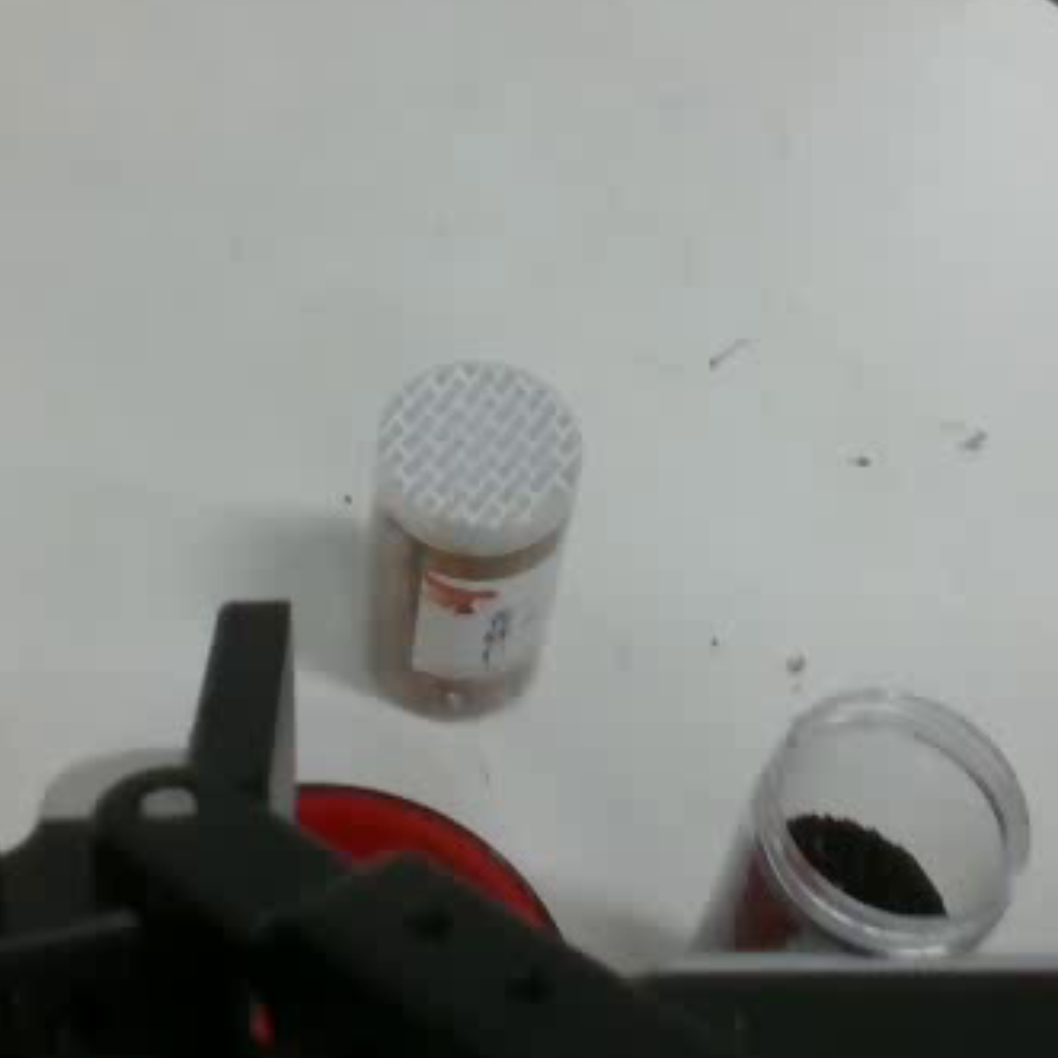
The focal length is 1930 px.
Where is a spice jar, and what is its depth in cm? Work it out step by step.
Location: (477, 449)
Edge pixels: (375, 538), (564, 538)
Size in the image = 564 - 375 = 189 px
Actual size ≈ 5.9 cm
Depth = focal length · actual size / size in the image = 1930 · 5.9 / 189 = 60.2 cm
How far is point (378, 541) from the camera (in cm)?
61.2
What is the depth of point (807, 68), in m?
0.879
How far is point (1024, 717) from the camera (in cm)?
68.0
